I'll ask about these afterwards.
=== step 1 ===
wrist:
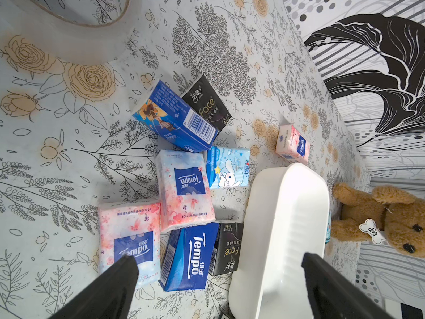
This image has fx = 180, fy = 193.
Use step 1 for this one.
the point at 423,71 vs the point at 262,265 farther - the point at 423,71
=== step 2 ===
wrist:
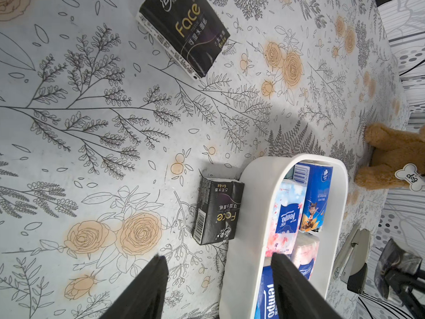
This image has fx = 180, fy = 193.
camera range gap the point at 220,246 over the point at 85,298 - 2.9 inches
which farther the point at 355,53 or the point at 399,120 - the point at 399,120
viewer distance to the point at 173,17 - 5.3 inches
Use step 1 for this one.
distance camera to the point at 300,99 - 15.4 inches
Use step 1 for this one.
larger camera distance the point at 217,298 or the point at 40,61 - the point at 217,298
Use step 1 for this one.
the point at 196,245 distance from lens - 8.0 inches
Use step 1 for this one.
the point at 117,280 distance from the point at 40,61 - 6.9 inches
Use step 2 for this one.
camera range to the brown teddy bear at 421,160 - 13.7 inches
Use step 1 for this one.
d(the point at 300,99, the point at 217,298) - 15.2 inches
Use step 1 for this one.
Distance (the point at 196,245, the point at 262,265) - 3.4 inches
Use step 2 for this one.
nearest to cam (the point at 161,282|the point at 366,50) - the point at 161,282
